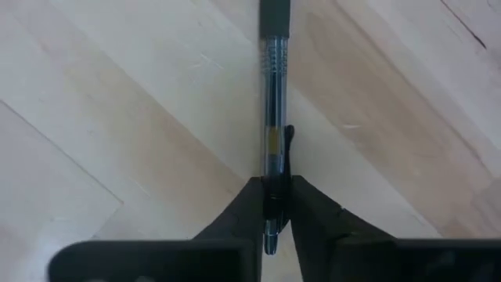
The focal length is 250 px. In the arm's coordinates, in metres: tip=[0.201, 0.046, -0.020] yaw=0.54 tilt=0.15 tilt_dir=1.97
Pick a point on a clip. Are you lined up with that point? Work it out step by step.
Clip: pixel (289, 140)
Where the gripper would land: (276, 185)
Offset right in the image ≈ 0.004 m
Offset up in the image ≈ 0.021 m
Image right, in the arm's axes = (cos(yaw), sin(yaw)) = (cos(0.54), sin(0.54)) = (0.858, 0.514)
Image up, in the arm's axes = (-sin(yaw), cos(yaw)) = (-0.514, 0.858)
Move = offset right × image right + offset up × image up = 0.004 × (0.858, 0.514) + 0.021 × (-0.514, 0.858) = (-0.007, 0.020) m
Target = tip + move = (0.201, 0.046) + (-0.007, 0.020) = (0.194, 0.066) m
Length of the move = √((-0.007)² + 0.020²) = 0.021 m
Lined up (within 0.02 m)? 0.021 ≥ 0.02, so no
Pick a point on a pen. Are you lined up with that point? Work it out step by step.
Pen: pixel (272, 117)
Where the gripper would land: (276, 185)
Offset right in the image ≈ -0.003 m
Offset up in the image ≈ 0.030 m
Image right, in the arm's axes = (cos(yaw), sin(yaw)) = (cos(0.54), sin(0.54)) = (0.858, 0.514)
Image up, in the arm's axes = (-sin(yaw), cos(yaw)) = (-0.514, 0.858)
Move = offset right × image right + offset up × image up = -0.003 × (0.858, 0.514) + 0.030 × (-0.514, 0.858) = (-0.018, 0.024) m
Target = tip + move = (0.201, 0.046) + (-0.018, 0.024) = (0.183, 0.070) m
Length of the move = √((-0.018)² + 0.024²) = 0.030 m
Lined up (within 0.02 m)? 0.030 ≥ 0.02, so no
